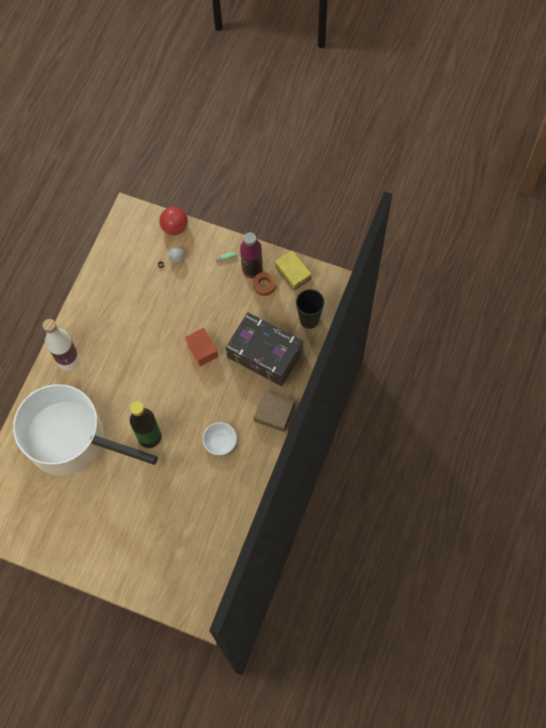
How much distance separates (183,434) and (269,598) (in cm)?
64.4

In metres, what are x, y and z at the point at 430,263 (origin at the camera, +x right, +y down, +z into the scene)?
(0.519, -0.332, 3.449)

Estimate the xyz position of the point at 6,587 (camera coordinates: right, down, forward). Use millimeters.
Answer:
(-788, 662, 3096)

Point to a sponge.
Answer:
(293, 270)

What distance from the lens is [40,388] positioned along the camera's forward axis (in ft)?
8.300

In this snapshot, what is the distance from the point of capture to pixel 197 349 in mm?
2634

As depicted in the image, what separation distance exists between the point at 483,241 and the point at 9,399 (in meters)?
1.627

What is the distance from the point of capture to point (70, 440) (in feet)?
8.524

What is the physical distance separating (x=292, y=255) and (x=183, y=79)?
4.192 ft

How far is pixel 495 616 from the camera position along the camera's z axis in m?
3.042

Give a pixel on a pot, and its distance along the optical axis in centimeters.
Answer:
(64, 431), 260.6 centimeters

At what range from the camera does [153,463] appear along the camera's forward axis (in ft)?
7.996

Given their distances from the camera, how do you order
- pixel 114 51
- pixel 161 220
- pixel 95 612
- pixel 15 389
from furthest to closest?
pixel 114 51 → pixel 15 389 → pixel 95 612 → pixel 161 220

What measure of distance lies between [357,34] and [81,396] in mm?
1924

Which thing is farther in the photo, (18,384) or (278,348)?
(18,384)

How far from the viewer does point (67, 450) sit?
2.589 meters

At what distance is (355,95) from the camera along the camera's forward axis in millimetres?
3686

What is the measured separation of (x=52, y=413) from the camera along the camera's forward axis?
262.4 centimetres

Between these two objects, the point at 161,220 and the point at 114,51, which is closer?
the point at 161,220
